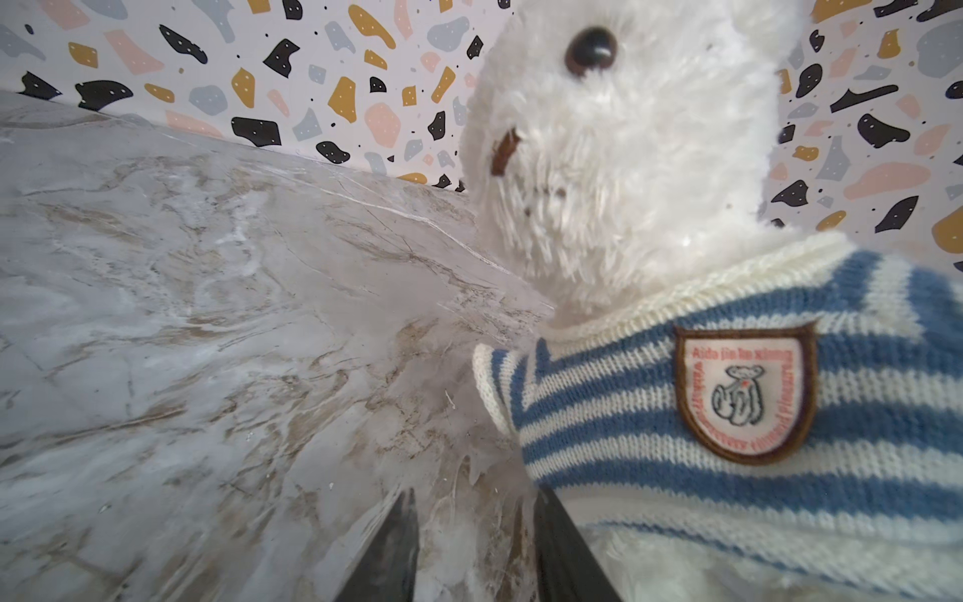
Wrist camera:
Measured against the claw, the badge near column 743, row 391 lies right.
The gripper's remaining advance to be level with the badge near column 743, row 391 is 1.3 cm.
